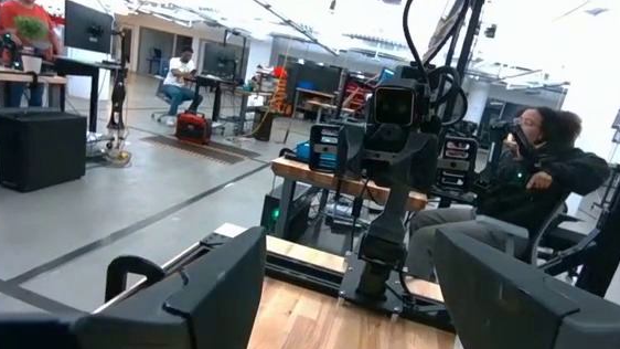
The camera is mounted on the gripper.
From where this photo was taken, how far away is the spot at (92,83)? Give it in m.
3.87

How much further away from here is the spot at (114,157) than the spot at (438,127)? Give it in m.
3.39

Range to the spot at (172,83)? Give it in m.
5.34

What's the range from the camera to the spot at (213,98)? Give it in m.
5.66

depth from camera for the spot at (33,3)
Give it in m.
3.40

